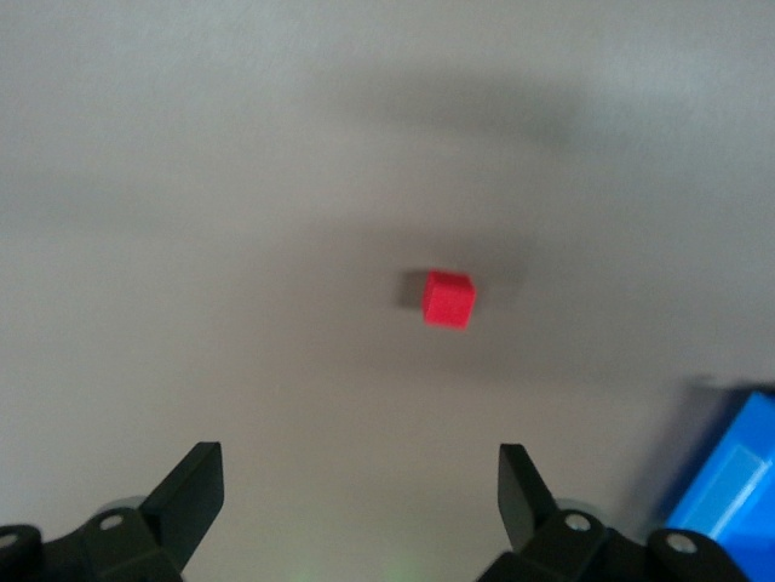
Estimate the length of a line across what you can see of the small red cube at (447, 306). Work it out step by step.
Real span ~ 4.5 cm
Edge pixels: (444, 325), (453, 272)
Span in pixels = sqrt((453 - 444)**2 + (325 - 272)**2) = 54 px
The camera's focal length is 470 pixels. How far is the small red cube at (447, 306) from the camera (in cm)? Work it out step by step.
Distance = focal length * real span / span in pixels = 470 * 4.5 / 54 = 39.2 cm
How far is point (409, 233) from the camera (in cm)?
38.0
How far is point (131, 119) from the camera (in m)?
0.332
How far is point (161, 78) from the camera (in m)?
0.321
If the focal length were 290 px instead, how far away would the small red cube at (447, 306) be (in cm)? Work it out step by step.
Distance = focal length * real span / span in pixels = 290 * 4.5 / 54 = 24.2 cm
